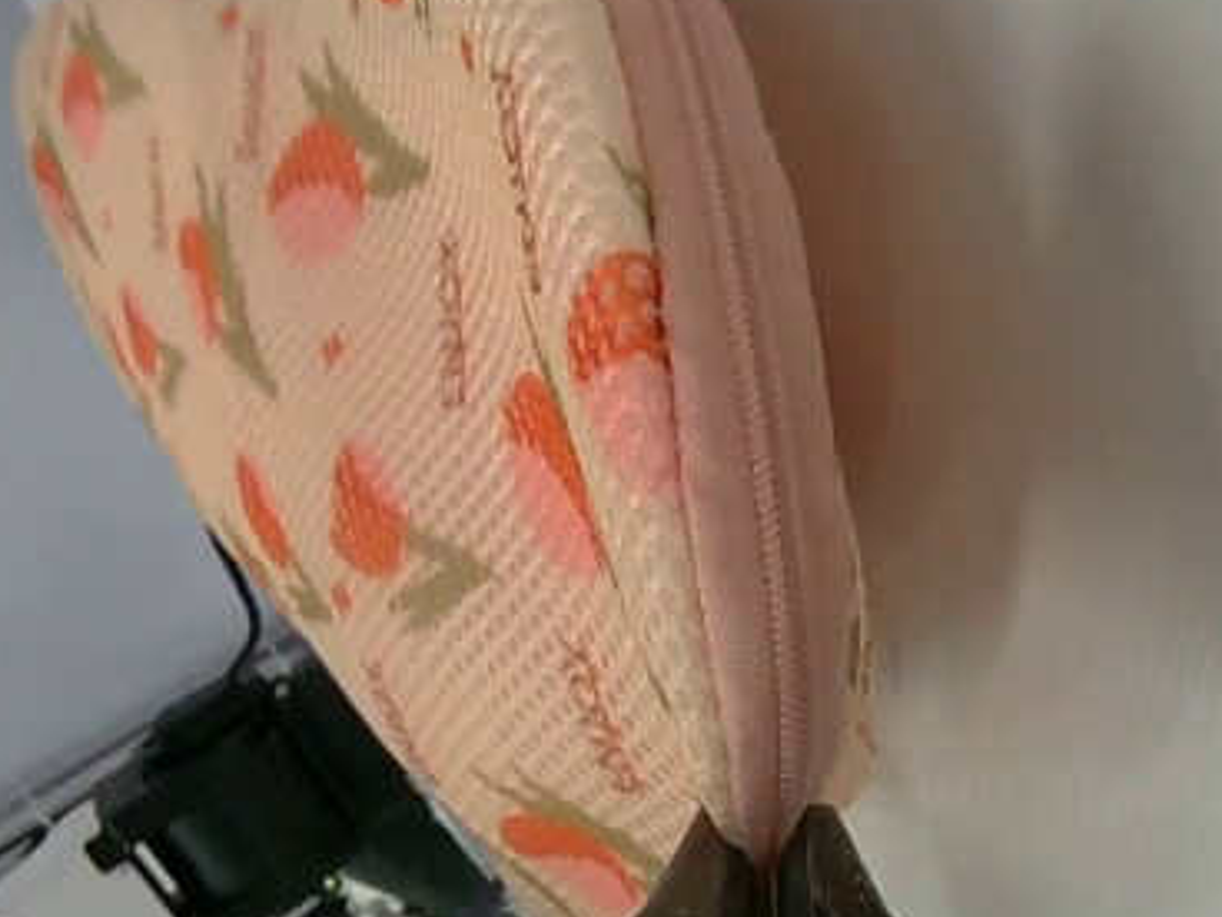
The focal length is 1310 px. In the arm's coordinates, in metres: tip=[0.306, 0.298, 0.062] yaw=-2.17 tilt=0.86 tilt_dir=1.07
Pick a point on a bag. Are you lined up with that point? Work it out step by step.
Bag: at (380, 310)
Spot straight below the gripper: (1065, 609)
Offset right in the image ≈ -0.092 m
Offset up in the image ≈ 0.014 m
Image right, in the arm's axes = (cos(yaw), sin(yaw)) = (cos(-2.17), sin(-2.17)) = (-0.564, -0.826)
Image up, in the arm's axes = (-sin(yaw), cos(yaw)) = (0.826, -0.564)
Move = offset right · image right + offset up · image up = -0.092 · (-0.564, -0.826) + 0.014 · (0.826, -0.564) = (0.063, 0.068) m
Goal = tip + move = (0.306, 0.298) + (0.063, 0.068) = (0.369, 0.366) m
Distance to move = √(0.063² + 0.068²) = 0.093 m
Lined up (within 0.02 m)? 0.093 ≥ 0.02, so no
